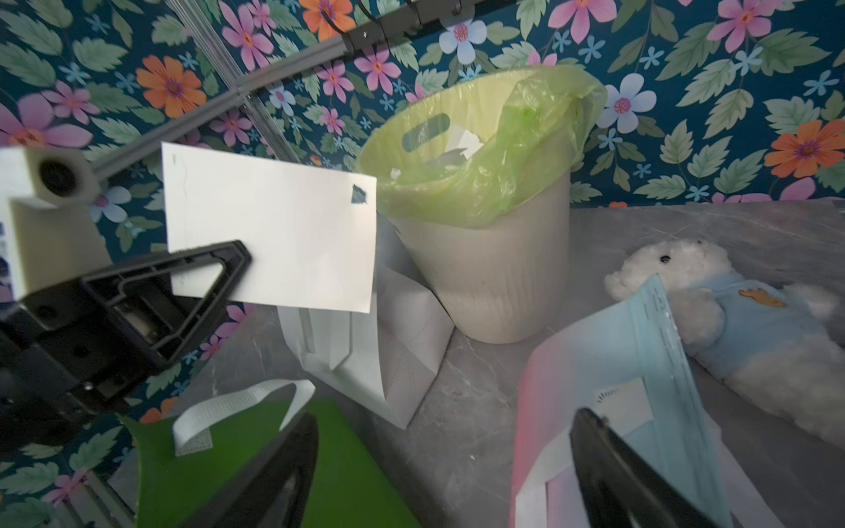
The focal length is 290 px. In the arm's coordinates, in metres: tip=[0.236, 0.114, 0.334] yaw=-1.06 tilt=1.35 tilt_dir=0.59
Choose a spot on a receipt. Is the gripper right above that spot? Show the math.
Receipt: pixel (274, 229)
Where the gripper would land: below the image
Gap right in the image ≈ -0.099 m
Gap up in the image ≈ 0.109 m
Image right, in the arm's axes = (cos(yaw), sin(yaw)) = (cos(-1.06), sin(-1.06)) = (0.489, -0.872)
Image up, in the arm's axes = (-sin(yaw), cos(yaw)) = (0.872, 0.489)
Move = gap right × image right + gap up × image up = -0.099 × (0.489, -0.872) + 0.109 × (0.872, 0.489) = (0.047, 0.140) m
Goal = tip + move = (0.236, 0.114) + (0.047, 0.140) = (0.283, 0.254) m
Length of the move = √(0.047² + 0.140²) = 0.148 m
Lined up (within 0.02 m)? 0.148 ≥ 0.02, so no
